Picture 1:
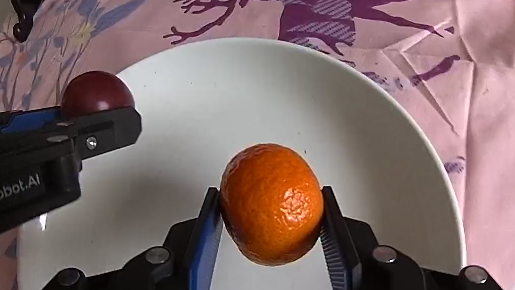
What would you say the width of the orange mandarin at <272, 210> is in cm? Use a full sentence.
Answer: The real width of the orange mandarin at <272, 210> is roughly 3.6 centimetres.
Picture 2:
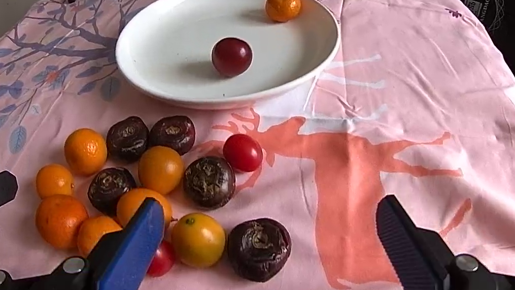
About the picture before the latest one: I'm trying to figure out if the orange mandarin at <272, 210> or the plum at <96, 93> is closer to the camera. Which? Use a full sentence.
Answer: When the orange mandarin at <272, 210> and the plum at <96, 93> are compared by distance to the camera, the closer is the orange mandarin.
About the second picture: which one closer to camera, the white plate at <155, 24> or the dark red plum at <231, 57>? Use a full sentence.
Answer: Checking the white plate at <155, 24> against the dark red plum at <231, 57>, the one with less depth is the dark red plum.
